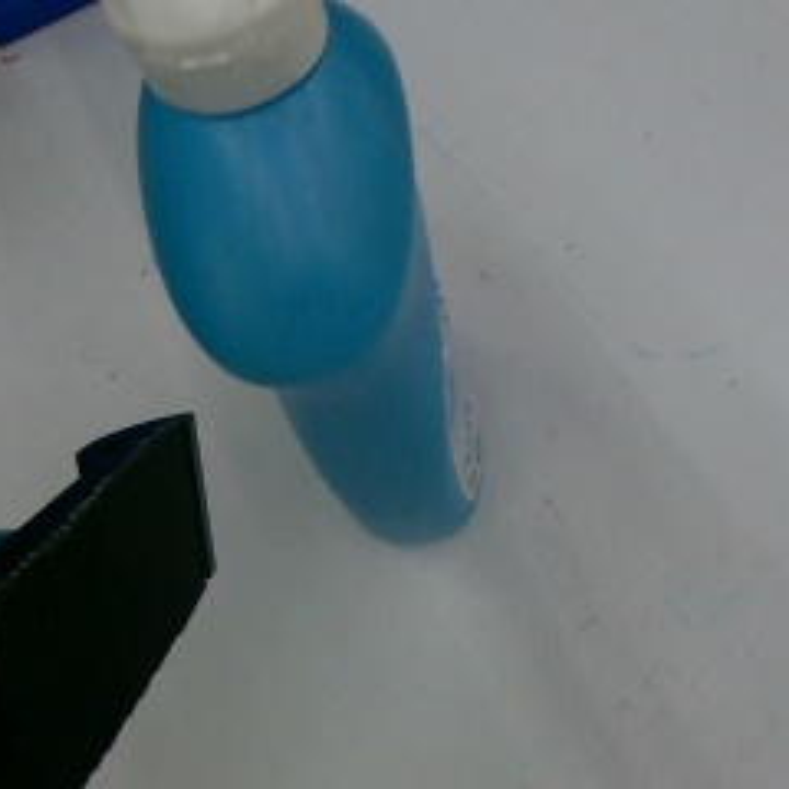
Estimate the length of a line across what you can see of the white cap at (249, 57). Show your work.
Actual span ≈ 2.8 cm
Edge pixels: (136, 57), (317, 57)
Apparent span = 317 - 136 = 181 px
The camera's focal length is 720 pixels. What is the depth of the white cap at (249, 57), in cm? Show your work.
Depth = focal length · actual span / apparent span = 720 · 2.8 / 181 = 11.1 cm
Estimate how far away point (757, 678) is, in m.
0.233
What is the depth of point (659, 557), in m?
0.252
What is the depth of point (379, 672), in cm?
24.7
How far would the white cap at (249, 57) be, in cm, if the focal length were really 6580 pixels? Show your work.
Depth = focal length · actual span / apparent span = 6580 · 2.8 / 181 = 101.8 cm
